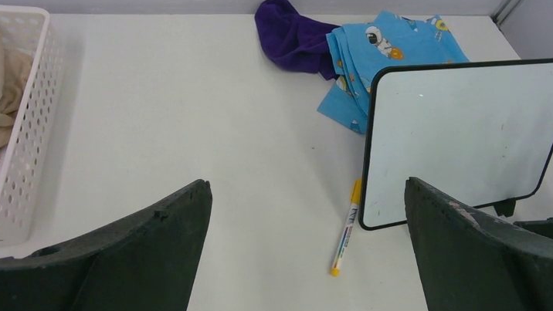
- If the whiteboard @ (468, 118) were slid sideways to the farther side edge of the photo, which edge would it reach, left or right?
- left
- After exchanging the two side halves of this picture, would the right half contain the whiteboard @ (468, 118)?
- no
